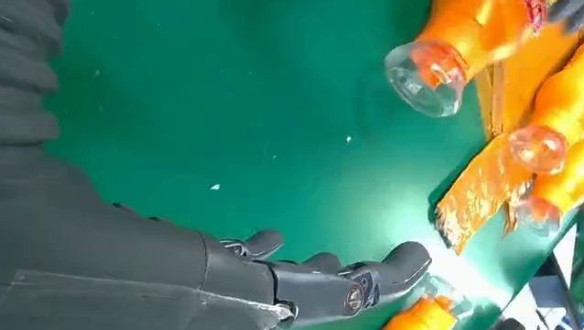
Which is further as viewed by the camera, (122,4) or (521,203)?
(521,203)

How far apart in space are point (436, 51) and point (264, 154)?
5.29 inches

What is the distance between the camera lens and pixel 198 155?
245 mm

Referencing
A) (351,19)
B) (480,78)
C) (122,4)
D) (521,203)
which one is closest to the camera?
(122,4)

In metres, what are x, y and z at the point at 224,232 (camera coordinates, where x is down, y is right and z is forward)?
(0.047, -0.046, 0.281)

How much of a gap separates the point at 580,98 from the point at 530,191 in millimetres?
182

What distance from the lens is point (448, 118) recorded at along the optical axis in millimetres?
371

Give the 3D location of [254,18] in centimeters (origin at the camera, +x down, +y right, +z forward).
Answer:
(-8.4, -2.1, 22.8)

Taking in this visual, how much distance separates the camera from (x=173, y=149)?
0.770 ft

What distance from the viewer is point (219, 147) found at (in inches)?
9.86

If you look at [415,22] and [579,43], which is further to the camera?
[579,43]

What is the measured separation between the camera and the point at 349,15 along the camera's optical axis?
0.261 metres

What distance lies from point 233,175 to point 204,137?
0.115ft

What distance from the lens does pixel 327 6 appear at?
0.818 feet

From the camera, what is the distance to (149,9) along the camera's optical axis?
0.648 feet

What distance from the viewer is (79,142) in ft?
0.678

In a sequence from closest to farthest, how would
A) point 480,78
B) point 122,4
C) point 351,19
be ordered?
point 122,4
point 351,19
point 480,78

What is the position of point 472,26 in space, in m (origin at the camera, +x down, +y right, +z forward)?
(-0.096, 0.124, 0.259)

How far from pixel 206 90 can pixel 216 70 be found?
0.040ft

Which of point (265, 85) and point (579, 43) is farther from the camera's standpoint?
point (579, 43)

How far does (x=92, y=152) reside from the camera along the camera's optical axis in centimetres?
21.2

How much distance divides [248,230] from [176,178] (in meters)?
0.073

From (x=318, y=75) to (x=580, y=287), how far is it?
91.31 inches
